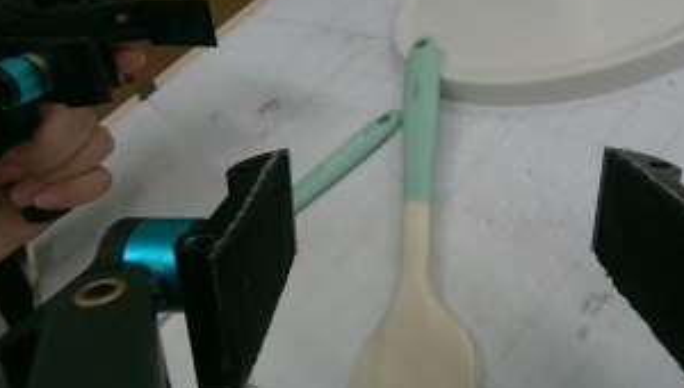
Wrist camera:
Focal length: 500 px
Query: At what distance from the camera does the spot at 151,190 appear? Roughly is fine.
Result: About 13 inches.
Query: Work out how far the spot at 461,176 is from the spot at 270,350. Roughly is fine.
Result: Just about 4 inches.
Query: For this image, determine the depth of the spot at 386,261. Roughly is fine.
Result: Somewhere near 7 inches.
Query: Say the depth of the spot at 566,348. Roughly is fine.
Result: Estimated at 5 inches.
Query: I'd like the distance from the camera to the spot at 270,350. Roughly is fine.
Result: Roughly 7 inches.
